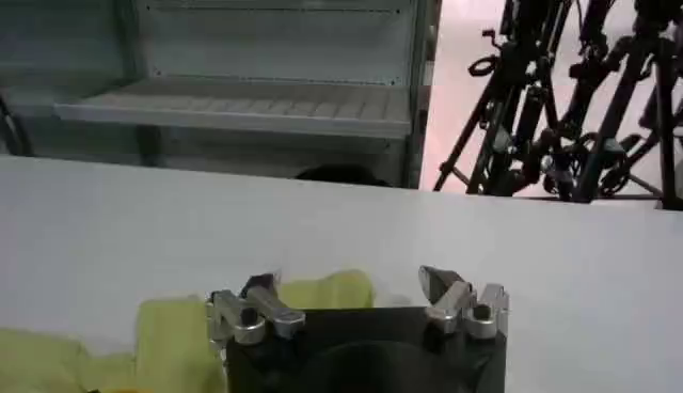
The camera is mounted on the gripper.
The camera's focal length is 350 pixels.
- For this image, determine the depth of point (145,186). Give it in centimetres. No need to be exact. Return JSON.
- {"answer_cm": 37}
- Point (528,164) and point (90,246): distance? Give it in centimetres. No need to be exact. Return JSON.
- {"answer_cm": 89}
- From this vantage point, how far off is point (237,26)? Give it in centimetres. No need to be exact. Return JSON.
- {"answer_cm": 108}
